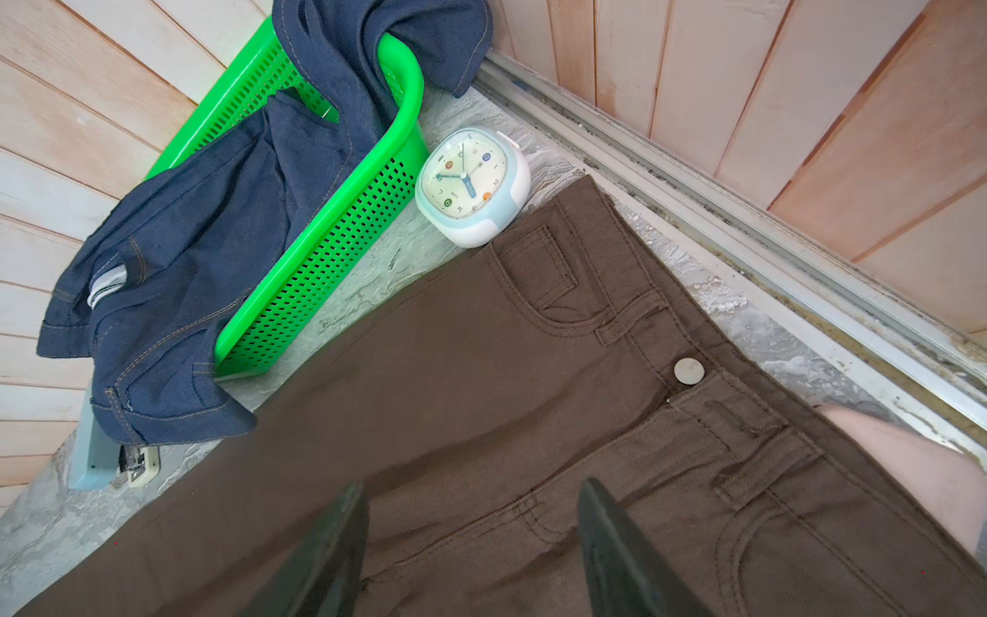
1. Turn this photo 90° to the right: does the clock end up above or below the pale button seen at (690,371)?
above
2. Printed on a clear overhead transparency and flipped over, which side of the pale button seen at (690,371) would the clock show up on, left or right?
right
